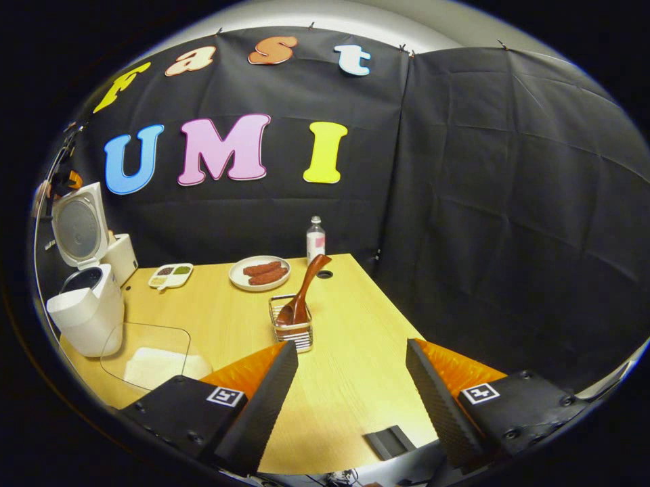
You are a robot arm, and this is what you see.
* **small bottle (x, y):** (315, 240)
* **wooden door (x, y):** no wooden door in this image
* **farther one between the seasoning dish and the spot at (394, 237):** spot at (394, 237)
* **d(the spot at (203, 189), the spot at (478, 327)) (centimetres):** 126
